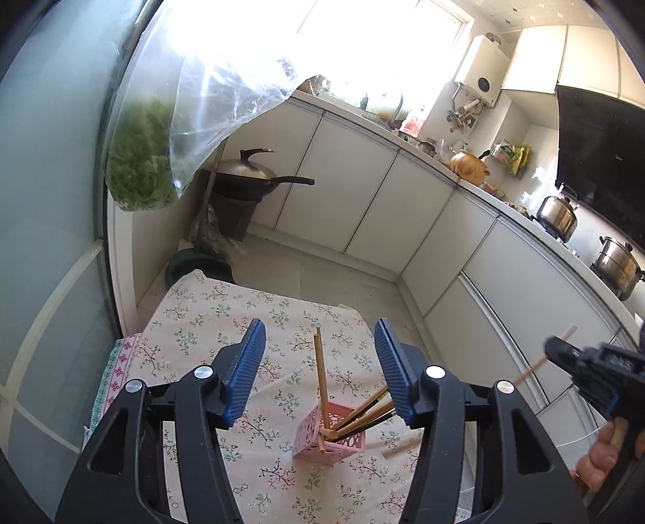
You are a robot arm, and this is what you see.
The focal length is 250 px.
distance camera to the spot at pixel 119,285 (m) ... 0.316
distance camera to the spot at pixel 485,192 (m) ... 0.947
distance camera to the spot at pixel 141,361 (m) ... 0.311
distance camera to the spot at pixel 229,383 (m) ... 0.072
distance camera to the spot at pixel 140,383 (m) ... 0.062
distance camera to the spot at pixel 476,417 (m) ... 0.062
